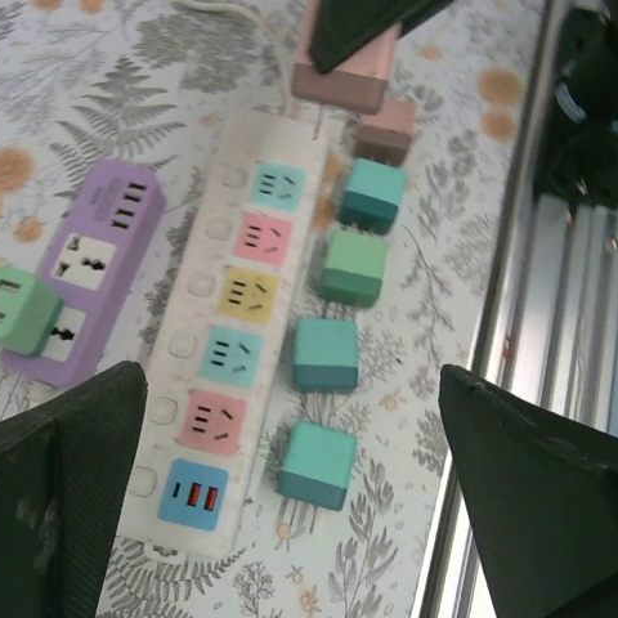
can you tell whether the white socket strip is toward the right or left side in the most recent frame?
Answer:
Left.
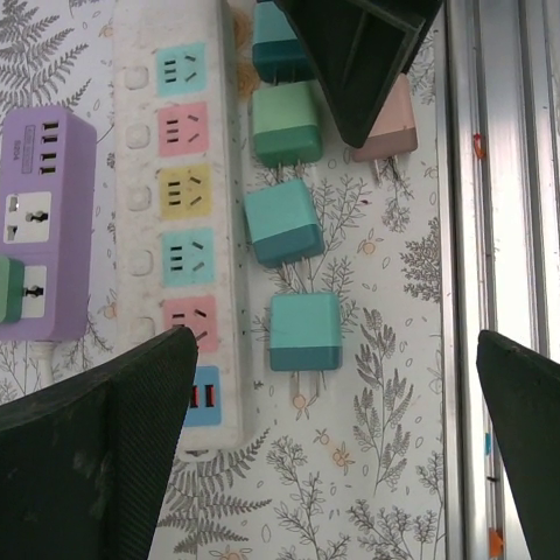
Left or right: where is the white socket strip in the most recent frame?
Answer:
Left.
